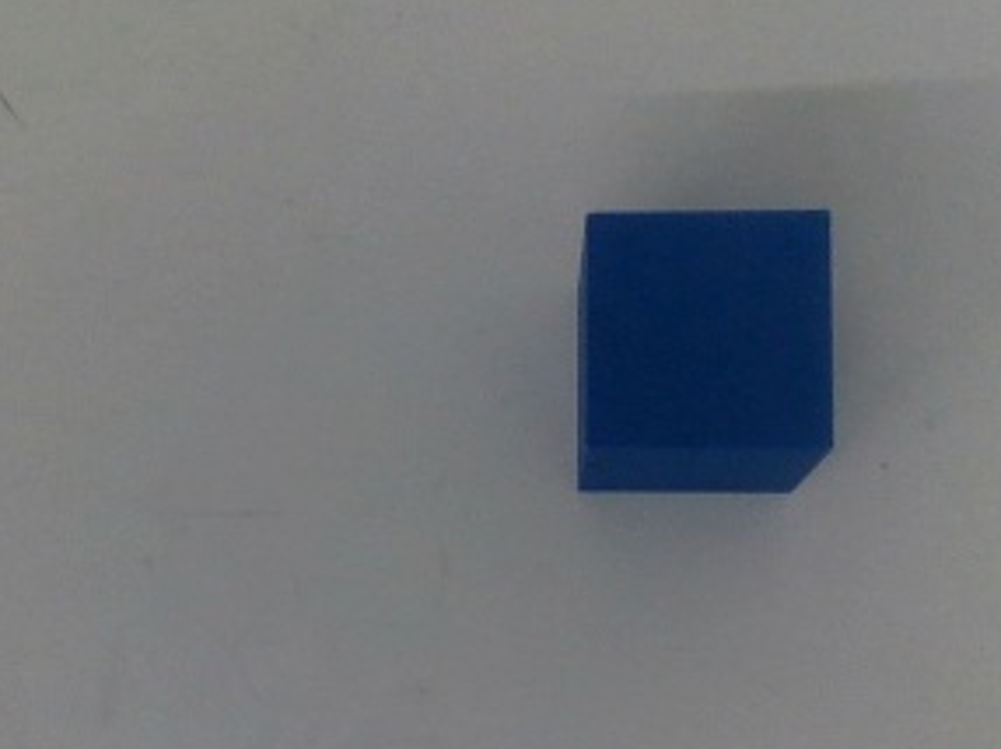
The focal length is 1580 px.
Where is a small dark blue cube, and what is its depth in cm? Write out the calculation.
Position in the image: (708, 295)
Opposite edges: (705, 211), (705, 488)
Size in the image = 488 - 211 = 277 px
Actual size ≈ 5.7 cm
Depth = focal length × actual size / size in the image = 1580 × 5.7 / 277 = 32.5 cm
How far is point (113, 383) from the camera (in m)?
0.371
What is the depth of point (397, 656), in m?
0.354
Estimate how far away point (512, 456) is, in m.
0.360
